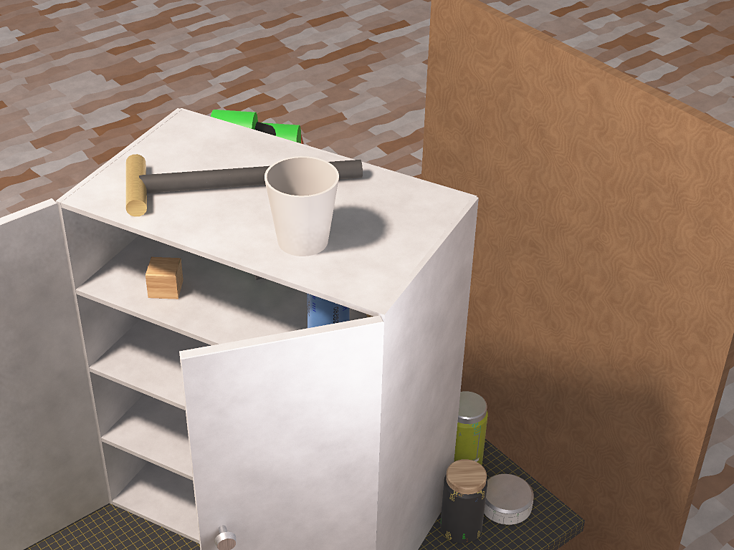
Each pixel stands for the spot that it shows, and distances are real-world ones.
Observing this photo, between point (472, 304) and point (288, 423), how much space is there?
106.3cm

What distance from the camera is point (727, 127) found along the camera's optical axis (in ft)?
5.740

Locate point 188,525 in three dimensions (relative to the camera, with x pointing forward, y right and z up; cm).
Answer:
(185.9, -28.4, -39.8)

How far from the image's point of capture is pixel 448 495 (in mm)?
1795

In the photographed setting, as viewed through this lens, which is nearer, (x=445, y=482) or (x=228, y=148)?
(x=228, y=148)

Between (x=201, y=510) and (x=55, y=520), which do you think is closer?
(x=201, y=510)

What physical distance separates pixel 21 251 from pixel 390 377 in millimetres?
514

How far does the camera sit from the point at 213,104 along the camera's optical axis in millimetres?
4230

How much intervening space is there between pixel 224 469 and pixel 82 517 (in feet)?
1.800

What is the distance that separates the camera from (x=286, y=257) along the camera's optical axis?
1450mm

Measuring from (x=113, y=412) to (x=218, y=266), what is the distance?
1.062 ft

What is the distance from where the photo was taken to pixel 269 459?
1439mm

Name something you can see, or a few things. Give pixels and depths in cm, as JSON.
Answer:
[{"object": "cube", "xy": [164, 278], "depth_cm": 158.9}, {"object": "jar", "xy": [464, 501], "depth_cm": 178.3}]

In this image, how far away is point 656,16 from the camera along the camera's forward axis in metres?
4.874

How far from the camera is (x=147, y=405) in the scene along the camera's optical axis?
6.109 ft

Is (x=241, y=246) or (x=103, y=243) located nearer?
(x=241, y=246)

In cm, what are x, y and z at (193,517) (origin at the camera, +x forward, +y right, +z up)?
(187.2, -27.8, -38.8)

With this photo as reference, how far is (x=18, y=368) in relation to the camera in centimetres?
163.3
